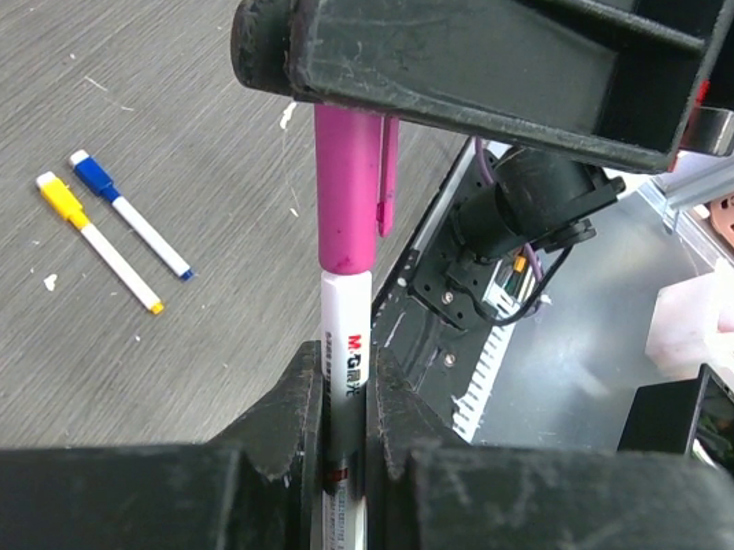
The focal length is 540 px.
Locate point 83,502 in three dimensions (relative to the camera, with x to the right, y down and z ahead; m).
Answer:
(-0.017, 0.014, 0.032)

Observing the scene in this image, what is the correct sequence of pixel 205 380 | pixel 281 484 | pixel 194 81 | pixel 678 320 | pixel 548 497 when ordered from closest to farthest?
1. pixel 548 497
2. pixel 281 484
3. pixel 205 380
4. pixel 194 81
5. pixel 678 320

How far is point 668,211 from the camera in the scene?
0.743 metres

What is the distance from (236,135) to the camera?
1.423 ft

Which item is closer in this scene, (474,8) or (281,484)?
(281,484)

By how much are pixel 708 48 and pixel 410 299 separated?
1.226 ft

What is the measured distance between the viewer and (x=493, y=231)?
47.5cm

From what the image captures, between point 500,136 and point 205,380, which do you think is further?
point 205,380

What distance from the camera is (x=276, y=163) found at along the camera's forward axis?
0.445 m

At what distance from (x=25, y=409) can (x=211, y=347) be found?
0.384ft

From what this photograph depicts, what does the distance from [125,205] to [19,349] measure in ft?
0.371

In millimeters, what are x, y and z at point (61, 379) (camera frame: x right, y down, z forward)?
(-186, 63, 315)

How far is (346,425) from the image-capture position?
11.5 cm

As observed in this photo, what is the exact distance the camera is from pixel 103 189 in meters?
0.356

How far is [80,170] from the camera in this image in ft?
1.149

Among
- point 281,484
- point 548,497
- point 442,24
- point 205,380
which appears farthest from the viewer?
point 205,380

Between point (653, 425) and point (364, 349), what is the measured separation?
0.522 meters

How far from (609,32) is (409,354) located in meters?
0.369

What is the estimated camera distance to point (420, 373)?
17.73 inches

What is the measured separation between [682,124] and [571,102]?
0.022 m

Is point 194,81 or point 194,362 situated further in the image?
point 194,81

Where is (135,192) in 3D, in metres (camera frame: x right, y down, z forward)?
(-0.164, -0.058, 0.375)

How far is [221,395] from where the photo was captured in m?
0.362
